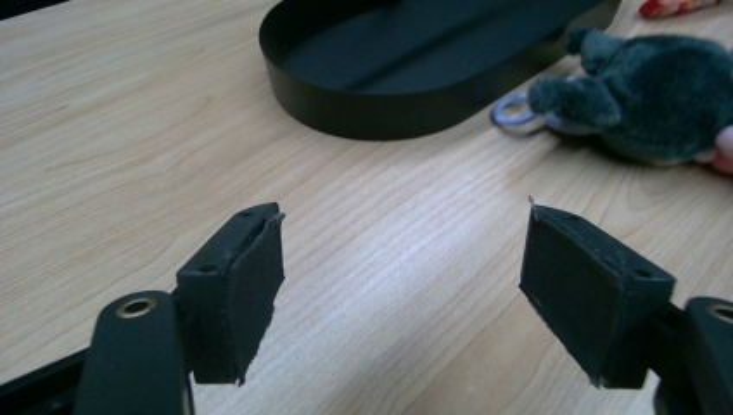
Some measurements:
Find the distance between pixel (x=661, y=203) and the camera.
Close to 6.9 inches.
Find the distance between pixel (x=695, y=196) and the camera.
Close to 6.9 inches.
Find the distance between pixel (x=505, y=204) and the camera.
Close to 7.0 inches.
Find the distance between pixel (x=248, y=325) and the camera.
Close to 3.1 inches.
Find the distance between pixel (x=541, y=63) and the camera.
Close to 9.2 inches.
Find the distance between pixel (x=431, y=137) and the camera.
Close to 8.2 inches.
